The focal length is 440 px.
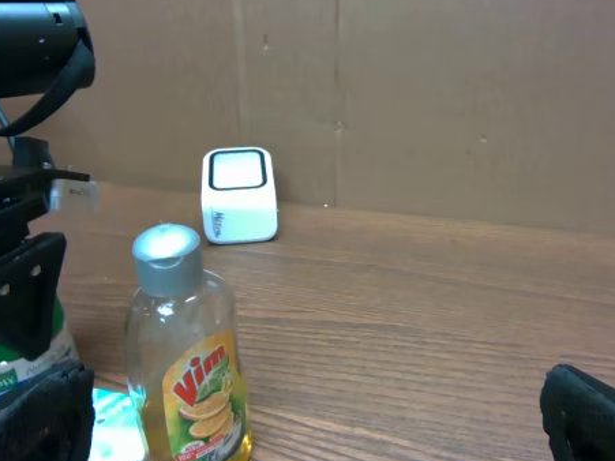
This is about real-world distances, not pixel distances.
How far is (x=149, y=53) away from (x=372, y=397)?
1.874ft

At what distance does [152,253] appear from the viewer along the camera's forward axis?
210 mm

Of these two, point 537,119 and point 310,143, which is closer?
point 537,119

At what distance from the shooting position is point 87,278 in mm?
493

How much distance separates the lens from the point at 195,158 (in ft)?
2.308

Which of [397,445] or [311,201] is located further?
[311,201]

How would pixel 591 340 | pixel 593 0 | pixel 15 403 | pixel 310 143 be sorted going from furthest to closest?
pixel 310 143 → pixel 593 0 → pixel 591 340 → pixel 15 403

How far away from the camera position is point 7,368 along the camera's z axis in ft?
0.906

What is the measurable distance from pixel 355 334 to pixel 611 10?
1.437 ft

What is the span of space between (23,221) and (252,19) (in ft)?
1.404

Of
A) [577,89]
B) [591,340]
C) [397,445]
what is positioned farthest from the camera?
[577,89]

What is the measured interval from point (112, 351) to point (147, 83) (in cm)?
43.8

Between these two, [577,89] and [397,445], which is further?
[577,89]

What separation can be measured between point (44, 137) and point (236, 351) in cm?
71.6

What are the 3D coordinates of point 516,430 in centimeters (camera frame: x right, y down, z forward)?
(14.5, 13.9, 30.1)

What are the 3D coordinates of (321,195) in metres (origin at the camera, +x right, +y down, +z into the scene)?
(0.021, -0.052, 0.661)

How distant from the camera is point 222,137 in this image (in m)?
0.671

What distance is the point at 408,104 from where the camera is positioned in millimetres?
562

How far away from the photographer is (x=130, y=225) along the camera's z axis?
2.020ft

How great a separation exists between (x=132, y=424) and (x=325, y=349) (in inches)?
6.31

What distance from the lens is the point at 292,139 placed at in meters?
0.636

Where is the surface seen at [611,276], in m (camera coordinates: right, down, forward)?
(0.337, 0.051, 0.470)

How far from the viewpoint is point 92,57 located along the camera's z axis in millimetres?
264
